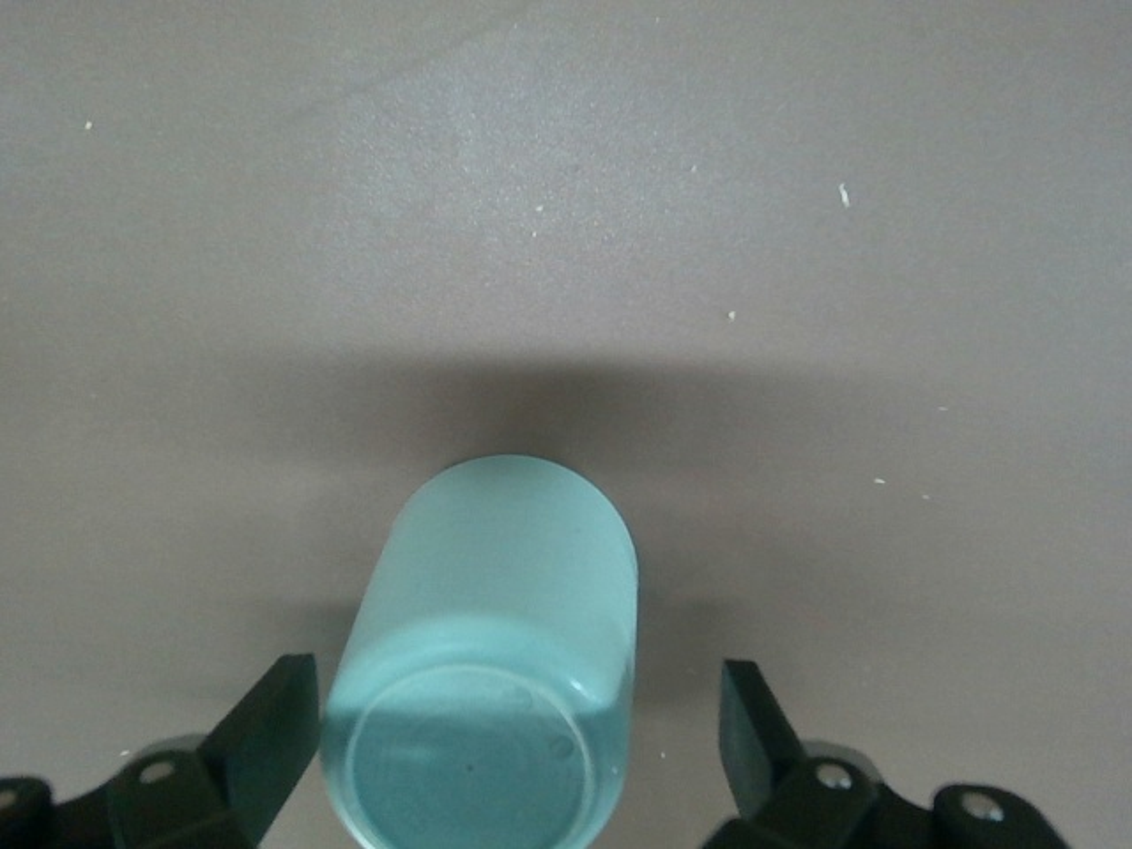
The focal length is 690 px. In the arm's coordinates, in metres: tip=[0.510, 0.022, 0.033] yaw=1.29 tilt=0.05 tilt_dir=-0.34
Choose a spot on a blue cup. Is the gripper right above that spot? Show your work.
Blue cup: at (478, 724)
Going straight down, the gripper lands at: (525, 676)
Error right in the image ≈ -0.005 m
Error up in the image ≈ 0.016 m (measured in the arm's xy plane; from this camera angle, the point appears below the landing spot)
Image right, in the arm's axes = (cos(yaw), sin(yaw)) = (cos(1.29), sin(1.29)) = (0.277, 0.961)
Image up, in the arm's axes = (-sin(yaw), cos(yaw)) = (-0.961, 0.277)
Move = error right · image right + error up · image up = -0.005 · (0.277, 0.961) + 0.016 · (-0.961, 0.277) = (-0.017, 0.000) m
New position = tip + move = (0.510, 0.022) + (-0.017, 0.000) = (0.493, 0.022) m
Distance to move = √((-0.017)² + 0.000²) = 0.017 m
Lined up (within 0.02 m)? 0.017 < 0.02, so yes
